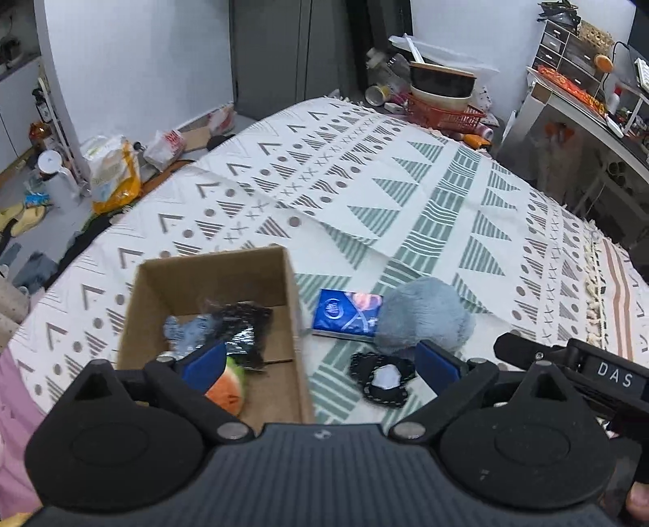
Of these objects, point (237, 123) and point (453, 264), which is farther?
point (237, 123)

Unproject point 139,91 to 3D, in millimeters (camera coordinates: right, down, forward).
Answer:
(-777, -763, 953)

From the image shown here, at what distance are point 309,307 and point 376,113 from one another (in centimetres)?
51.3

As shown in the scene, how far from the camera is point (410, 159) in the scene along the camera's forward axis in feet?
1.69

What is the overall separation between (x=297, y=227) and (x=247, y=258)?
0.446 ft

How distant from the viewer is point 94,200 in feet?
3.05

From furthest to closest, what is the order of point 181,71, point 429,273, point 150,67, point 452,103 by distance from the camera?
point 181,71 → point 150,67 → point 452,103 → point 429,273

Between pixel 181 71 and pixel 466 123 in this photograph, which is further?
pixel 181 71

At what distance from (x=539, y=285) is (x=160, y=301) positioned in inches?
19.71

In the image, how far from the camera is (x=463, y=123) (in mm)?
599

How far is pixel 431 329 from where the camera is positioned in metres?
0.25

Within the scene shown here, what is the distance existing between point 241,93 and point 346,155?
128.5 cm

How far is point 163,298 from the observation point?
0.29 m

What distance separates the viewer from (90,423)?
5.0cm

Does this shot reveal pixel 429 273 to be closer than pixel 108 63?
Yes

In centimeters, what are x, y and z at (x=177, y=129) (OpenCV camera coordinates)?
(-70.3, -68.7, 124.4)

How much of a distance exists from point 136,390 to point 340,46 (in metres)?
0.83

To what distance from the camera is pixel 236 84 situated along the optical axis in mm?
1393

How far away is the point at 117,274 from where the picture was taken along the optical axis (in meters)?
0.34

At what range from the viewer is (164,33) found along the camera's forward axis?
861 millimetres

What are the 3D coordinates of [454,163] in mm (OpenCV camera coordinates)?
(261, -208, 524)

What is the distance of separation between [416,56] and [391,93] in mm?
169

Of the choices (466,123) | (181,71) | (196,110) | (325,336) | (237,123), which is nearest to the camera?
(325,336)
